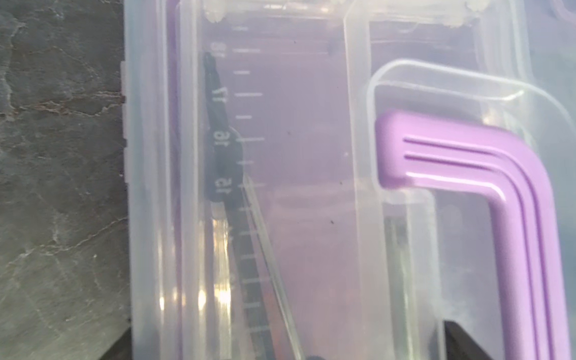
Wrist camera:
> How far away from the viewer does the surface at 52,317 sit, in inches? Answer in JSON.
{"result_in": 6.5}
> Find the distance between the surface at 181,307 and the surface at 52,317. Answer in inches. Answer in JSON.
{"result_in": 4.7}
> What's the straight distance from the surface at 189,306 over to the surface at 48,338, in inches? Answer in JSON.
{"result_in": 4.8}
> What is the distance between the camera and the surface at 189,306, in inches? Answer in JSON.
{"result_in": 3.4}
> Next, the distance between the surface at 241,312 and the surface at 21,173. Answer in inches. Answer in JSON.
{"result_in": 5.3}
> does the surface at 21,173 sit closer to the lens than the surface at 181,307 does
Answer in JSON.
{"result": false}
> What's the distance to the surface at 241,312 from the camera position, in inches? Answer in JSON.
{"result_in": 3.7}
